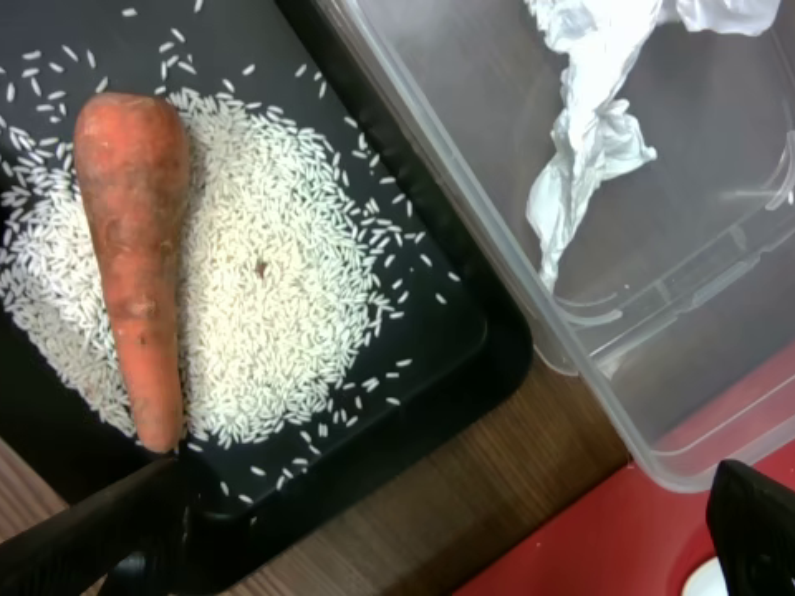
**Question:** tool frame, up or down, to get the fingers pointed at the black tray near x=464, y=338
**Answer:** For pointing at the black tray near x=464, y=338, the required vertical shift in gripper coordinates is down.

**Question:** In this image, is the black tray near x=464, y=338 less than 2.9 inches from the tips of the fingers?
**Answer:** Nope.

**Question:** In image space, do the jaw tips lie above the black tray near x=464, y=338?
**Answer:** Nope.

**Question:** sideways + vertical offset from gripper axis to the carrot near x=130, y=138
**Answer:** To center the carrot near x=130, y=138 on the tool axis, the gripper moves 4.4 inches to the left and 1.6 inches up.

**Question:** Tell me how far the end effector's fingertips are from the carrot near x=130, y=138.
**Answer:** The carrot near x=130, y=138 is located 6.6 inches from the end effector's fingertips.

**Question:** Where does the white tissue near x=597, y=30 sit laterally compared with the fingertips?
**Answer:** The horizontal offset in the image from the tool tip to the white tissue near x=597, y=30 is 2.2 inches to the right.

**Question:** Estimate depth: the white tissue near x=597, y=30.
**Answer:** From the lens, the white tissue near x=597, y=30 is about 8.0 inches away.

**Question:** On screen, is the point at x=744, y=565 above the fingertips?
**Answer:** Nope.

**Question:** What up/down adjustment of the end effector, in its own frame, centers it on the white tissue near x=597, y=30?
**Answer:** In the tool frame, the up-or-down offset from the tool line to the white tissue near x=597, y=30 is 2.9 inches up.

